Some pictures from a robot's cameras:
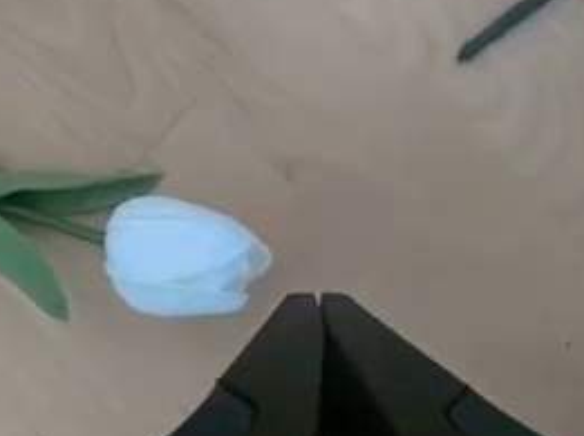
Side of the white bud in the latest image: left.
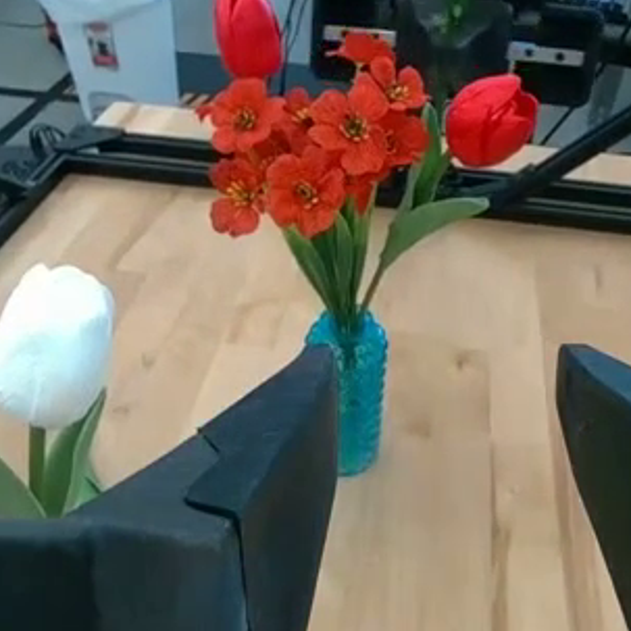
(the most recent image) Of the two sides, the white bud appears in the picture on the left.
